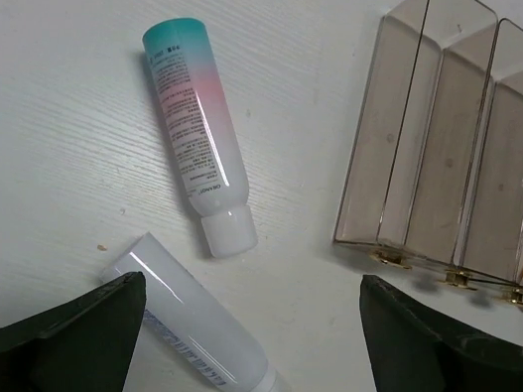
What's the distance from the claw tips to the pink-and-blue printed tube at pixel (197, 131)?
The fingertips are 14.2 centimetres from the pink-and-blue printed tube at pixel (197, 131).

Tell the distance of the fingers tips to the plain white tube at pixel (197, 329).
Looks like 12.6 centimetres.

